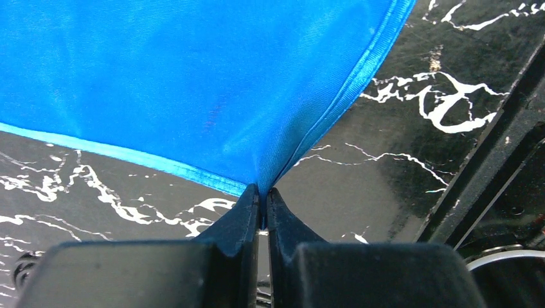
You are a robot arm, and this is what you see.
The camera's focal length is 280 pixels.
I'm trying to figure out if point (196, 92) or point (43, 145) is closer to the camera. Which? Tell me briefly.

point (196, 92)

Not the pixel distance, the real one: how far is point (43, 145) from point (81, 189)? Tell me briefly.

About 41 millimetres, straight-line.

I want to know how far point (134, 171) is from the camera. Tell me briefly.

191 millimetres.

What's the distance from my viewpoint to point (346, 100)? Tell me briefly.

Somewhere near 137 millimetres.

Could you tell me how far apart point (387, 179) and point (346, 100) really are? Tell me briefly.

About 57 millimetres, straight-line.

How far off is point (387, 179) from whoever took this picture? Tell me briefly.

About 162 millimetres from the camera.

